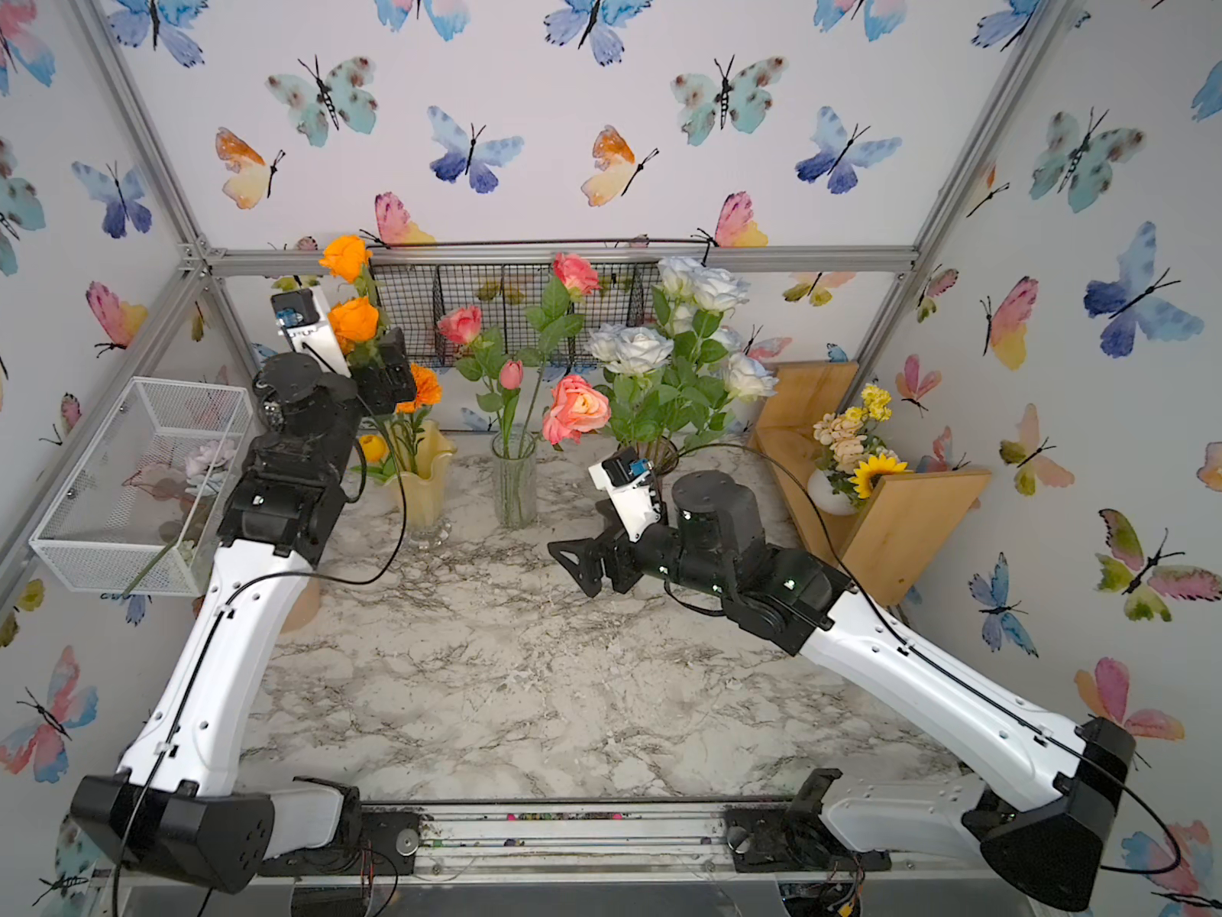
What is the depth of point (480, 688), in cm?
88.8
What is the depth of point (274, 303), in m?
0.522
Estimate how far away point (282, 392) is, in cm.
45.9
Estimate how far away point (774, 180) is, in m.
0.885
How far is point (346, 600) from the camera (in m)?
0.990
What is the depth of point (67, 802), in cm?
37.6
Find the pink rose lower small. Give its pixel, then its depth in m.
(510, 374), 0.873 m
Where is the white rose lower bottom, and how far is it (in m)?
(643, 404), 0.838 m
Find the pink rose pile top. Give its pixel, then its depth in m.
(577, 407), 0.666 m
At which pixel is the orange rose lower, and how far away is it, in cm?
(347, 258), 82.8 cm
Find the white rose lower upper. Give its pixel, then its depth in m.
(604, 341), 0.813 m
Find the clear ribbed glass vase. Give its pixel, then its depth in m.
(515, 455), 0.990 m
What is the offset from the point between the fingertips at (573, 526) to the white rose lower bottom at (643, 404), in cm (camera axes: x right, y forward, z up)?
11.4, 14.4, 16.8
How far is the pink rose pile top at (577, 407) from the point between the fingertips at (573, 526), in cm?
14.2
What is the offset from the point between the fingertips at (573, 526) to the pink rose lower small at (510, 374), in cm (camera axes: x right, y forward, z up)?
-8.0, 18.0, 21.8
